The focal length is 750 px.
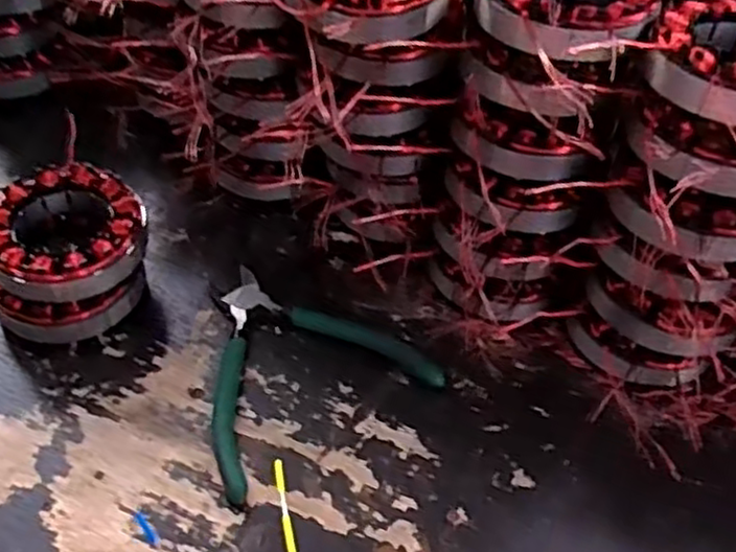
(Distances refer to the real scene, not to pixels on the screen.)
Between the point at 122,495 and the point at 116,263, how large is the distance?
0.403ft

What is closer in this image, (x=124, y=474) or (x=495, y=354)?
(x=124, y=474)

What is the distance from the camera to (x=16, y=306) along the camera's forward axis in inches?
16.42

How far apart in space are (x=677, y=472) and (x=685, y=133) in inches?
6.71

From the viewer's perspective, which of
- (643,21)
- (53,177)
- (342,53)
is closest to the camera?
(643,21)

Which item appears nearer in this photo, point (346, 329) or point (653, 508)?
point (653, 508)

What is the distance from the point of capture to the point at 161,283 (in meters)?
0.471

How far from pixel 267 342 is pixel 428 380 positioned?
0.326 ft

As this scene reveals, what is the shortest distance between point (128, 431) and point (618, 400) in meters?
0.264

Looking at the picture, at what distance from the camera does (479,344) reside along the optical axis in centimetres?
44.6

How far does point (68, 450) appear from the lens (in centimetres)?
39.0

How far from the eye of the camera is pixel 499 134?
390 mm

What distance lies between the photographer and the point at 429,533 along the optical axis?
371 mm

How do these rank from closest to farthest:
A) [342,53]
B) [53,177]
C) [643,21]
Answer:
[643,21] < [342,53] < [53,177]

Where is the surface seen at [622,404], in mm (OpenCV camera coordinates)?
(136, 69, 403)

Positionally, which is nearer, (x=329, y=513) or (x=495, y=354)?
(x=329, y=513)

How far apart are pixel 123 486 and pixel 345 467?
11.3 cm

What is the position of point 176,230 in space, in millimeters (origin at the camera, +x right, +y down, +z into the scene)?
(-129, -31, 500)

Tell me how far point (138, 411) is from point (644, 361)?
0.927 feet

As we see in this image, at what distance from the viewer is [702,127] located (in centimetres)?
34.4

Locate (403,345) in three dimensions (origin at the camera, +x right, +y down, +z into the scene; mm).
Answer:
(21, 41, 442)

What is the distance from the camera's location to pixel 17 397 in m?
0.408

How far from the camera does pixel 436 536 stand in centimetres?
37.0
